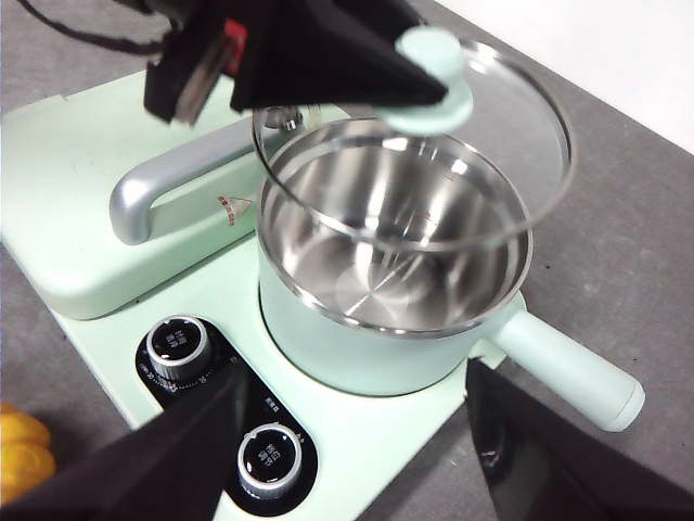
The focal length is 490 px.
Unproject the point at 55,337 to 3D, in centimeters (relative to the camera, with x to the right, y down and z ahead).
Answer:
(-21.4, 5.6, 35.1)

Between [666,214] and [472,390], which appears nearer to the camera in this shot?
[472,390]

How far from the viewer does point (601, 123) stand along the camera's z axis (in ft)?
1.982

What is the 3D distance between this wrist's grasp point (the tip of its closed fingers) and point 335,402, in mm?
181

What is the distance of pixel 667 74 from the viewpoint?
56.9cm

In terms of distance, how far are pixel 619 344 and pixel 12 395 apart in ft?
1.503

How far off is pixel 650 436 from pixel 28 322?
1.526 ft

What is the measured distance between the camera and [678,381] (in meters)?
0.400

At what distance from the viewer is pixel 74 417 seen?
32.1cm

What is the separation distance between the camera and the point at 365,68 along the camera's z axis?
183 mm

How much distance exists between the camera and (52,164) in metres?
0.329

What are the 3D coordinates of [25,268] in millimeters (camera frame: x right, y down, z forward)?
(-199, 6, 296)

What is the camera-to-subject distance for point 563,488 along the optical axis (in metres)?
0.075

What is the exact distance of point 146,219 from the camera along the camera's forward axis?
0.294 metres

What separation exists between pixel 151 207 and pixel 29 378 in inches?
5.77

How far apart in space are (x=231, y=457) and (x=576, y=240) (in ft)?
1.466

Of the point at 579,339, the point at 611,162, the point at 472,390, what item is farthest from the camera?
the point at 611,162

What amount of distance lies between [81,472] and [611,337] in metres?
0.430

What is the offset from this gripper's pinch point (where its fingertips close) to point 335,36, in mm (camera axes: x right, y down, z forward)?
(-8, -109, 53)

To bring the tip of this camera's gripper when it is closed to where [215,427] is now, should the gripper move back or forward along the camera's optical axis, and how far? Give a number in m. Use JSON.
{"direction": "back", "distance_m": 0.025}

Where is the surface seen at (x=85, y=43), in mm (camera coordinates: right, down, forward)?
(-307, -244, 557)

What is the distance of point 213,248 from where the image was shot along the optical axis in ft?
1.097

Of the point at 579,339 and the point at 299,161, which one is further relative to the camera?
the point at 579,339

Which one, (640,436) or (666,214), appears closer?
(640,436)

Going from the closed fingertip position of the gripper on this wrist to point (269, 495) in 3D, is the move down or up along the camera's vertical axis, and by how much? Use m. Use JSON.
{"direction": "down", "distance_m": 0.091}

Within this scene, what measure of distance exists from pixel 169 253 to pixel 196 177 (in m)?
0.051

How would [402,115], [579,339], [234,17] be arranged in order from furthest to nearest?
1. [579,339]
2. [402,115]
3. [234,17]
